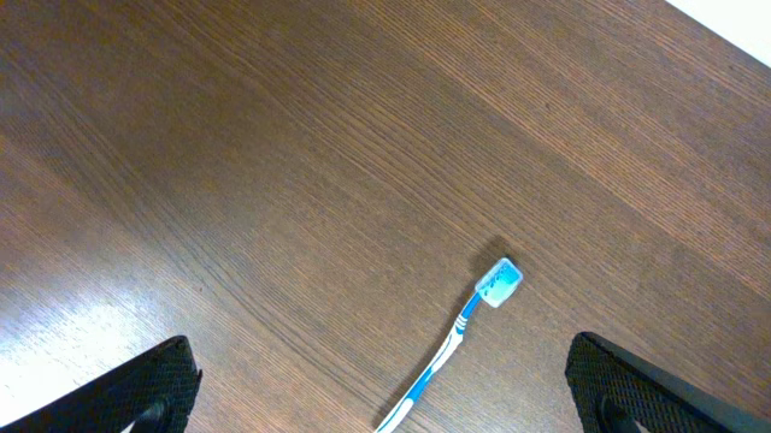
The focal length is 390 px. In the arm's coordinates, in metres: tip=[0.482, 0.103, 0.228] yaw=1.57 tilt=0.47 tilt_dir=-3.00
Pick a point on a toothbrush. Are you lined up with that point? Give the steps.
Toothbrush: pixel (496, 286)
Going straight down, the gripper lands at: (406, 259)
Gap right in the picture ≈ 0.074 m
Gap up in the picture ≈ -0.020 m
Picture right, in the arm's axes = (cos(yaw), sin(yaw)) = (cos(1.57), sin(1.57)) = (0.001, 1.000)
Picture up, in the arm's axes = (-sin(yaw), cos(yaw)) = (-1.000, 0.001)
Move = gap right * picture right + gap up * picture up = 0.074 * (0.001, 1.000) + (-0.020) * (-1.000, 0.001) = (0.020, 0.074) m
Target = tip + move = (0.482, 0.103) + (0.020, 0.074) = (0.502, 0.177) m
Distance to move = sqrt(0.020^2 + 0.074^2) = 0.077 m
Lined up (within 0.02 m)? 0.077 >= 0.02, so no
